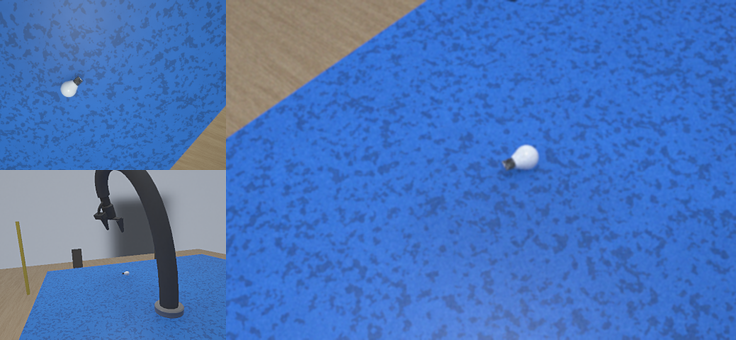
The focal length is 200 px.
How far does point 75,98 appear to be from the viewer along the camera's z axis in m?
0.334

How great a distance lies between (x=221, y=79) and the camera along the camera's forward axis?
0.363 metres

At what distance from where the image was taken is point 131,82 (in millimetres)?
338

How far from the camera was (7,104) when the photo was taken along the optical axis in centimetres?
31.8

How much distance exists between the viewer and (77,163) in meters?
0.391

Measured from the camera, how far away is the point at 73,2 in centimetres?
28.0

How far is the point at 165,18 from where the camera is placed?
12.12 inches
